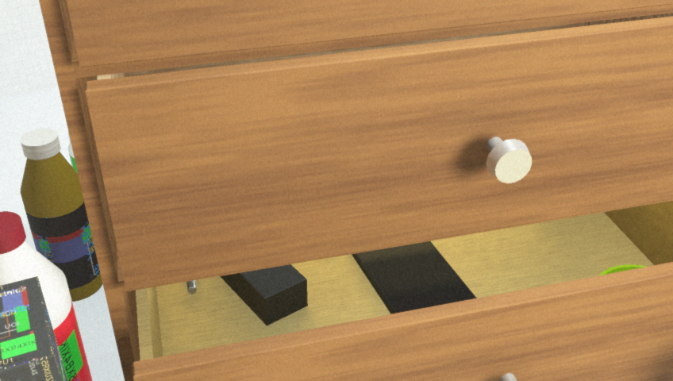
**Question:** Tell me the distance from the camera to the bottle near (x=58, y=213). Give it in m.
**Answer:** The depth is 0.657 metres.

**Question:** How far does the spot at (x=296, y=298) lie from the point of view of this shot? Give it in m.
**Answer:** 0.670 metres, roughly.

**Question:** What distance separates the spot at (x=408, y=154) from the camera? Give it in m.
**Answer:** Depth: 0.478 metres.

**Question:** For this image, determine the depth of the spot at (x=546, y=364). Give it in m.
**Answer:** Around 0.528 metres.

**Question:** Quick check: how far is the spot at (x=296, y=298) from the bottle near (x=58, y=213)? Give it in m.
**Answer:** I get 0.215 metres.

